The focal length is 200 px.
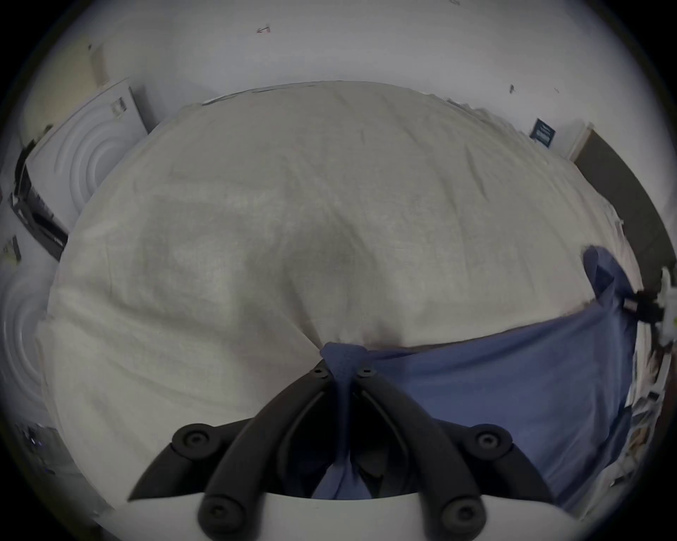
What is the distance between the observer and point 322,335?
119mm

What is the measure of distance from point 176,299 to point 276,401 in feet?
0.403

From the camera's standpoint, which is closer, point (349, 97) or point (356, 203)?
point (356, 203)

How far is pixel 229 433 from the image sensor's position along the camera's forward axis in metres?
0.048

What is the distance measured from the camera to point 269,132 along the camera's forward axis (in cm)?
24.5

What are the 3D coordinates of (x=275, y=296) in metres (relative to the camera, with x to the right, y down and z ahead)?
(-0.043, 0.017, 0.129)

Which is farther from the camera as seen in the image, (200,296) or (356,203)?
(356,203)

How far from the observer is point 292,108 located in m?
0.306

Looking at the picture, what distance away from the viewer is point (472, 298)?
0.133m

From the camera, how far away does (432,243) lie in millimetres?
154

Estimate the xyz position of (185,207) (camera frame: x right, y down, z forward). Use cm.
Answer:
(-16.5, -6.8, 16.9)

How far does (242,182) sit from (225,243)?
0.080m

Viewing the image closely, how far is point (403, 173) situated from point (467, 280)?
0.133m

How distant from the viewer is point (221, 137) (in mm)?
251

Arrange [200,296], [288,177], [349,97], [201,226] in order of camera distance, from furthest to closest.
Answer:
1. [349,97]
2. [288,177]
3. [201,226]
4. [200,296]

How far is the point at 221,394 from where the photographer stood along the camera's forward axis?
9.8 cm

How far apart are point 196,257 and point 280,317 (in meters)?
0.092

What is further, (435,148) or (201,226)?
(435,148)

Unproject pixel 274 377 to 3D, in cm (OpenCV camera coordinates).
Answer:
(-3.9, 6.4, 10.6)

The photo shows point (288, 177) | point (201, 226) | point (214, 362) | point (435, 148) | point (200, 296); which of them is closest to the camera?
point (214, 362)

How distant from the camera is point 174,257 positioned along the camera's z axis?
0.141 m

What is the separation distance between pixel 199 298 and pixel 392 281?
0.467 feet

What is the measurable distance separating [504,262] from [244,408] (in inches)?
9.43
